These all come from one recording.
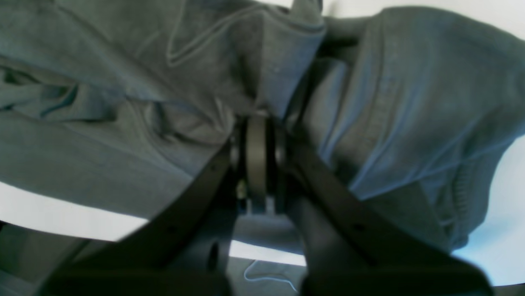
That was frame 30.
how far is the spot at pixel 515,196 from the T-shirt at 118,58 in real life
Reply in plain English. Straight-line distance, the T-shirt at 118,58 to the spot at pixel 515,196: 30.6 centimeters.
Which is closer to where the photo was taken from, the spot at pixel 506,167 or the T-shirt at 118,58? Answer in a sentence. Between the spot at pixel 506,167 and the T-shirt at 118,58, the lens is nearest to the T-shirt at 118,58.
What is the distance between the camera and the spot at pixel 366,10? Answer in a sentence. The picture puts the spot at pixel 366,10 at a depth of 14.3 centimeters.
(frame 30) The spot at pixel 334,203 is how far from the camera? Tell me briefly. The spot at pixel 334,203 sits 6.7 centimeters from the camera.
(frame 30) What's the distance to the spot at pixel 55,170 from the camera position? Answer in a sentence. The spot at pixel 55,170 has a depth from the camera of 14.5 centimeters.
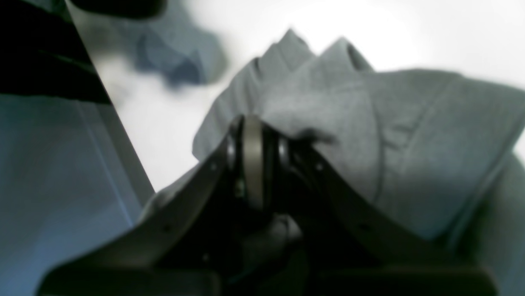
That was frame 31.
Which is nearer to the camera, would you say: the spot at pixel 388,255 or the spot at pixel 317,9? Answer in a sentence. Weighing the spot at pixel 388,255 against the spot at pixel 317,9 for camera distance, the nearer is the spot at pixel 388,255.
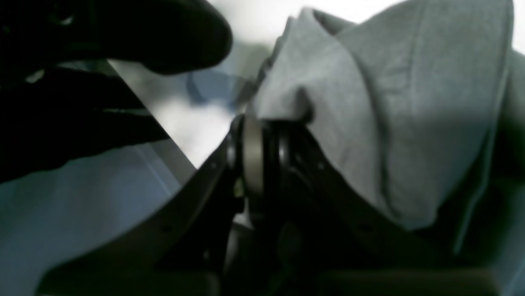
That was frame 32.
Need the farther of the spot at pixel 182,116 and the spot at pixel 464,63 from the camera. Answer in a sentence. For the spot at pixel 182,116 versus the spot at pixel 464,63, the deeper object is the spot at pixel 182,116.
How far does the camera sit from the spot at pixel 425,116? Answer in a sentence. Looking through the camera, the spot at pixel 425,116 is about 11.2 centimeters away.
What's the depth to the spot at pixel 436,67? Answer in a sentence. From where the picture was taken, the spot at pixel 436,67 is about 10.9 centimeters away.
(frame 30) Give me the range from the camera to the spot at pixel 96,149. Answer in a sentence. In camera coordinates, the spot at pixel 96,149 has a depth of 14.1 centimeters.
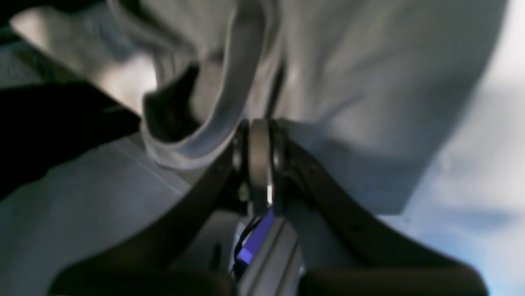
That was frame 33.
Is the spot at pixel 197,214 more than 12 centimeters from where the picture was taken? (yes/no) No.
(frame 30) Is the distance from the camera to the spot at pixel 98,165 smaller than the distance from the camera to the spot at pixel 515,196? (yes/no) Yes.
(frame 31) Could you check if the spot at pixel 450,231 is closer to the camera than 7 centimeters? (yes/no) No.
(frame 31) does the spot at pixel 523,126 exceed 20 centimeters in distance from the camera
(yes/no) No.
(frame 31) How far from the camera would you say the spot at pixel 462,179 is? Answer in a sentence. The camera sees the spot at pixel 462,179 at a depth of 11.4 centimeters.
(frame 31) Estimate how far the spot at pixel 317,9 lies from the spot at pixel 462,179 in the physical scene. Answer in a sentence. As the crow flies, the spot at pixel 462,179 to the spot at pixel 317,9 is 13.8 centimeters.
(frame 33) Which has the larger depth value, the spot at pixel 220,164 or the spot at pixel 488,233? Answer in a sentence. From the camera's viewpoint, the farther of the spot at pixel 220,164 and the spot at pixel 488,233 is the spot at pixel 488,233.
